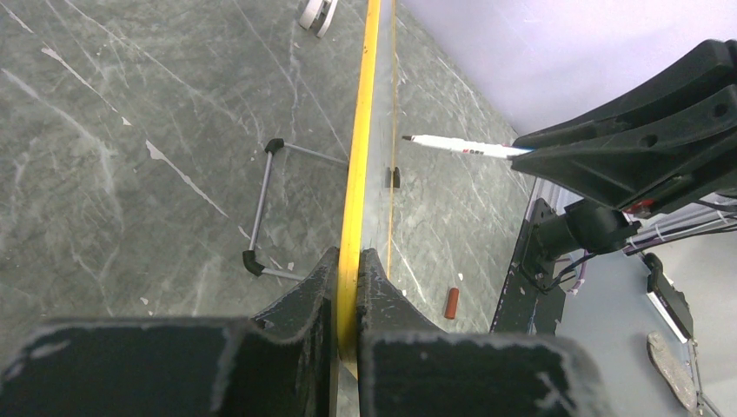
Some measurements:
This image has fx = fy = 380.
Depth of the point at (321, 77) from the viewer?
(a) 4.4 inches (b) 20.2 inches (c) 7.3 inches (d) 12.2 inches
(b)
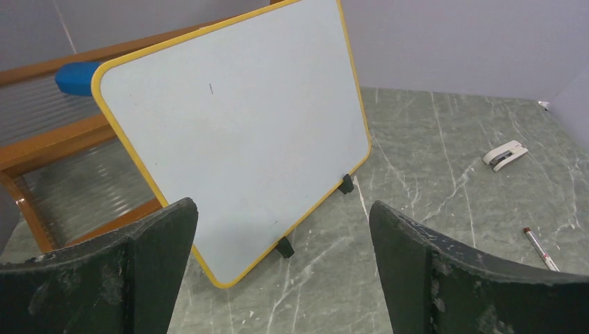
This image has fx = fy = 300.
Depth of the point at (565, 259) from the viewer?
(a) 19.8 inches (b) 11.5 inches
(a)
